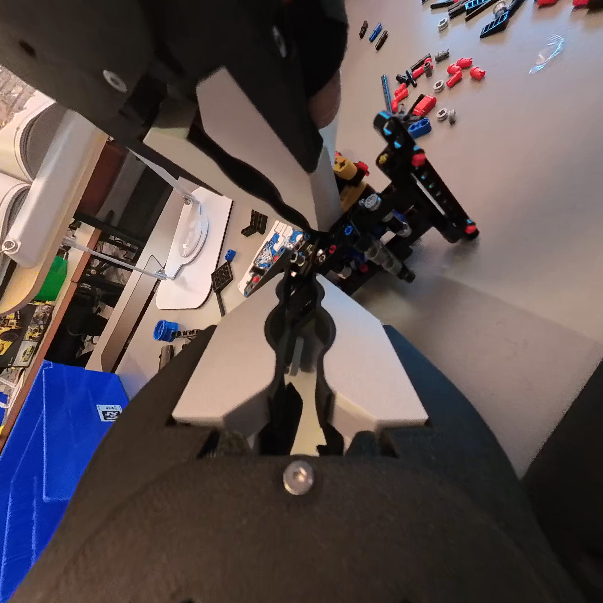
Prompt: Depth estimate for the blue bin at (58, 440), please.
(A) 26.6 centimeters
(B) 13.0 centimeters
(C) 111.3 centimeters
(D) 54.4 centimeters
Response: (A)

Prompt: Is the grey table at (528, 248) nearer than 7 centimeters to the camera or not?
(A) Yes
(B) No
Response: (B)

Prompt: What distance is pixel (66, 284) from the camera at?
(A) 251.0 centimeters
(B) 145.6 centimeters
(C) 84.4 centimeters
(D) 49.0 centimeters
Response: (B)

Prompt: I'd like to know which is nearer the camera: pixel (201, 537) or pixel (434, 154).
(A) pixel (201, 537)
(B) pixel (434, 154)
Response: (A)

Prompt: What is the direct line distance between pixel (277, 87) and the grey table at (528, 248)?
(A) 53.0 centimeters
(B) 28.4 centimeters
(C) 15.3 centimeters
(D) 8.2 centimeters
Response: (C)

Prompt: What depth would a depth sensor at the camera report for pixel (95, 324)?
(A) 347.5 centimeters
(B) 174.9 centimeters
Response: (B)

